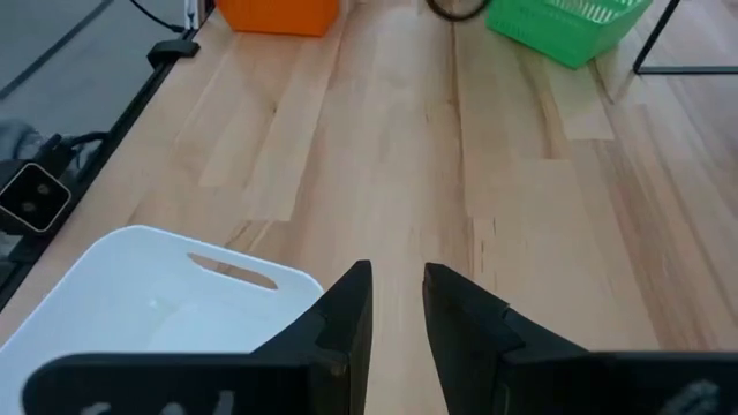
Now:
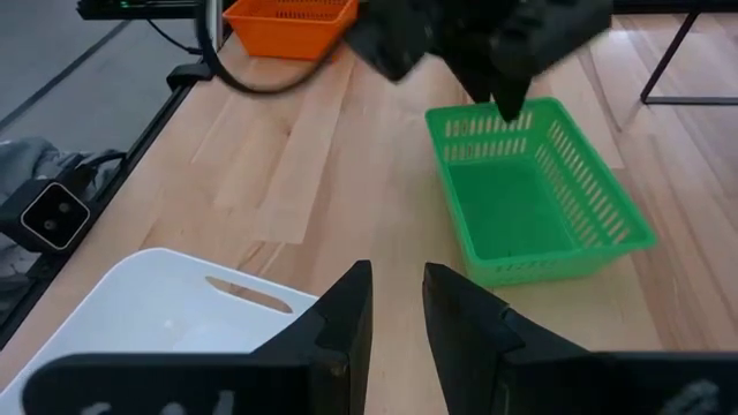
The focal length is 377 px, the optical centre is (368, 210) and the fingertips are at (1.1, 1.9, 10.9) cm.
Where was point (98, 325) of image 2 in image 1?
[78, 303]
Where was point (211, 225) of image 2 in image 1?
[197, 204]
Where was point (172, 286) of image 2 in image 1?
[154, 264]
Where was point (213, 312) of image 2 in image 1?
[200, 291]
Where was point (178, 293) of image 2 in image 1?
[161, 271]
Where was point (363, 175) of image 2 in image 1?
[352, 152]
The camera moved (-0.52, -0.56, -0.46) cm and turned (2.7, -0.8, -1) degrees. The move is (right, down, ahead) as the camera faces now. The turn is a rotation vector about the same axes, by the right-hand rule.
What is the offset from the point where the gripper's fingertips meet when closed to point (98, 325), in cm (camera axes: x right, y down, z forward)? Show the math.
Match in image 1: (78, 303)
Lens distortion: small
Corrected for the turn = (78, 303) rotated by (-2.7, 0.8, 1) degrees = (81, 316)
Shift in x = 81 - 98 = -17 px
Pixels from centre = 81 - 368 = -287 px
Depth = (focal length * move right - pixels from centre * move ahead) / shift = (377 * (-0.52) - (-287) * (-0.46)) / (-17) = (-196.04 - 132.02) / (-17) = -328.06 / (-17) = 19.3 cm
Right of the camera ~ -14.0 cm
Down from the camera ~ 6.0 cm
Offset = (right, down, depth) - fingertips = (-14.0, 6.0, 19.3) - (1.1, 1.9, 10.9) = (-15.1, 4.1, 8.4) cm
Between the fingers? no
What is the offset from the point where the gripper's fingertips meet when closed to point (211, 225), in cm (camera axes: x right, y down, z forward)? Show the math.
Match in image 1: (197, 204)
Lens distortion: small
Corrected for the turn = (197, 204) rotated by (-2.7, 0.8, 1) degrees = (203, 219)
Shift in x = 203 - 211 = -8 px, too small to triangulate
Depth by eye ~ 32.2 cm
Right of the camera = (x - centre x) * depth / focal length = (211 - 368) * 32.2 / 377 = -13.4 cm
Down from the camera = (y - centre y) * depth / focal length = (225 - 210) * 32.2 / 377 = 1.3 cm
Offset = (right, down, depth) - fingertips = (-13.4, 1.3, 32.2) - (1.1, 1.9, 10.9) = (-14.5, -0.6, 21.3) cm
Between the fingers? no
